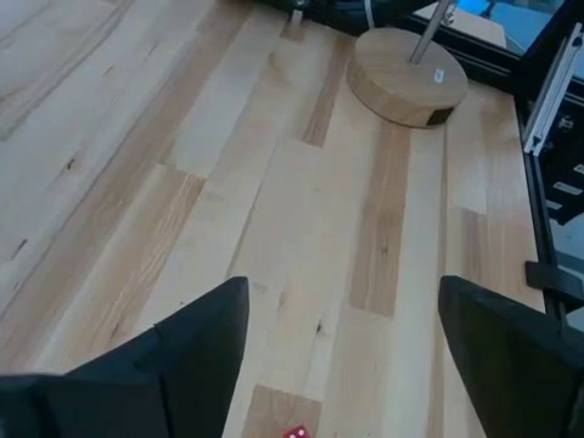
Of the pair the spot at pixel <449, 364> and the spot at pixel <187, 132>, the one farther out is the spot at pixel <187, 132>.
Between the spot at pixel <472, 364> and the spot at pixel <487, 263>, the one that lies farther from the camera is the spot at pixel <487, 263>.
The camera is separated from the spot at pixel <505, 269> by 35.0 centimeters.
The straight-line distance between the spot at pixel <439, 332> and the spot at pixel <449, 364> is 2.4 centimeters.
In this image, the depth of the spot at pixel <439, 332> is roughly 30.3 centimeters.
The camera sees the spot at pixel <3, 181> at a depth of 30.2 centimeters.
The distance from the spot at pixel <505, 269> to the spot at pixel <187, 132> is 31.6 centimeters.
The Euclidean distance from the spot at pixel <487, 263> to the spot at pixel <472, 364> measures 29.5 centimeters.
